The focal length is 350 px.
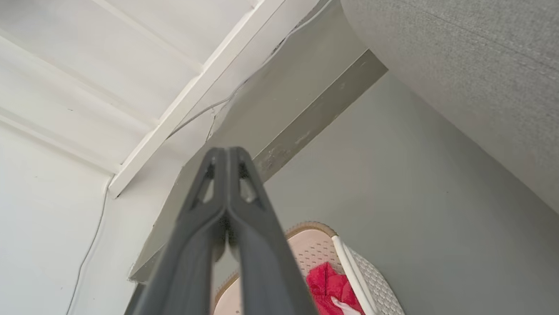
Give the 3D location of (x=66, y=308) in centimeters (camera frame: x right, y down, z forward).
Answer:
(-55.5, 40.5, 86.7)

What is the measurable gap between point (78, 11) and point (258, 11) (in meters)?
0.507

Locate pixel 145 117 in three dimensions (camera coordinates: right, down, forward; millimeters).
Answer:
(-328, -100, 830)

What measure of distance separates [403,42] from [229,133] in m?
0.661

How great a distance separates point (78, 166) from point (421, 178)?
805 mm

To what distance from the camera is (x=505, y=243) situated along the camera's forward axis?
461 mm

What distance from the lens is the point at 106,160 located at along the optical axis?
882mm

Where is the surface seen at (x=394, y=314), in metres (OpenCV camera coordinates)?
(0.131, 0.180, 0.444)

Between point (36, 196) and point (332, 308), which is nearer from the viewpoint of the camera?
point (332, 308)

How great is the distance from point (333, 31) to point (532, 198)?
1.654 feet

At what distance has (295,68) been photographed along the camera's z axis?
0.842 m

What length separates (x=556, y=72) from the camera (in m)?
0.195

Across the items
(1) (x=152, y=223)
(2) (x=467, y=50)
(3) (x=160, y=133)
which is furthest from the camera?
(1) (x=152, y=223)

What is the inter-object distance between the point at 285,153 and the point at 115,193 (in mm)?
501

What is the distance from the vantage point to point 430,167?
0.569 meters

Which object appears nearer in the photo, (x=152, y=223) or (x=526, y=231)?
(x=526, y=231)

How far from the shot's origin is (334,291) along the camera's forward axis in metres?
0.533

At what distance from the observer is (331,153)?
731 mm

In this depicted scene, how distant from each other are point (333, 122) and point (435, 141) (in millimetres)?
225

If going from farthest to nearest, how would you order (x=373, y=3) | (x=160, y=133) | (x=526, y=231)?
1. (x=160, y=133)
2. (x=526, y=231)
3. (x=373, y=3)

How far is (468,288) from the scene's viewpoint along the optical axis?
0.469 metres

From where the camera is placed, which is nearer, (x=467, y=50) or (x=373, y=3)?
(x=467, y=50)

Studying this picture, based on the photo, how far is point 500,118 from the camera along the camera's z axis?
24.9cm
